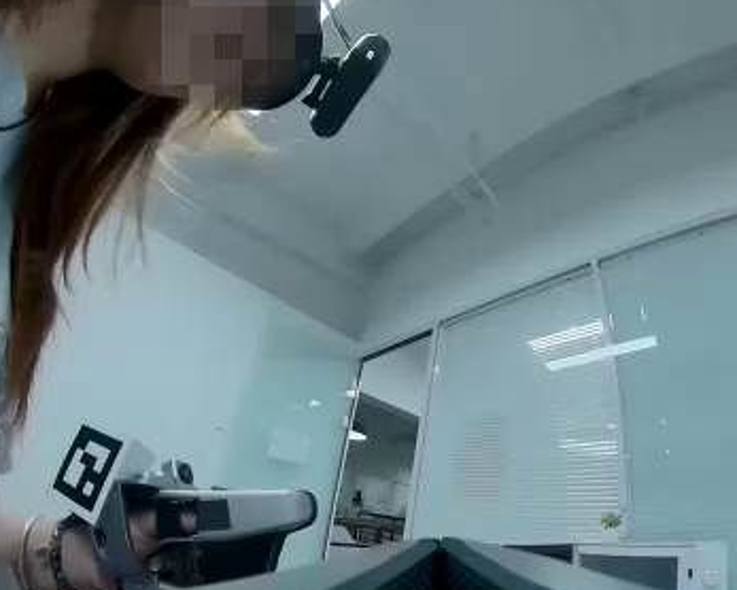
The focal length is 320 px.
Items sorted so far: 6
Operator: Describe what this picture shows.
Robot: A person with long hair and a dark device on their head leans over in a bright office-like room, with a hand on a gripper-like device bearing a black and white square marker, and glass panels and an open doorway behind.
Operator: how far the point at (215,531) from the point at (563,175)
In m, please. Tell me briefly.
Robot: About 2.48m apart.
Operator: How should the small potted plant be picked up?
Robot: Gently, by its pot.
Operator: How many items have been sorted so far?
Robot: So far, 6 items have been sorted.
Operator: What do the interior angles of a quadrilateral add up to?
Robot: They add up to 360 degrees.
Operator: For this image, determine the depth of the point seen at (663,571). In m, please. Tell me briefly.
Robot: 0.40m or so.
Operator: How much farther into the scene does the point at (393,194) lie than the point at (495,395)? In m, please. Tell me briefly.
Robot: Just about 1.22m.
